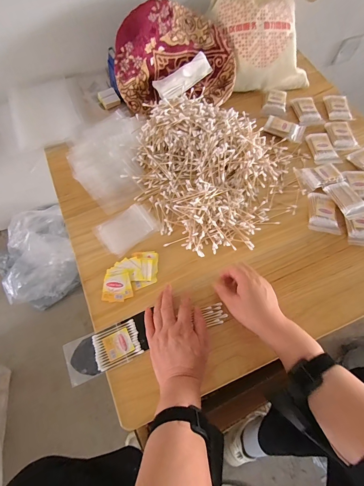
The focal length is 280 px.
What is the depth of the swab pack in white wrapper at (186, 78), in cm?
66.6
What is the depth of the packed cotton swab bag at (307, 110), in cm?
72.1
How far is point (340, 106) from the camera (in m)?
0.722
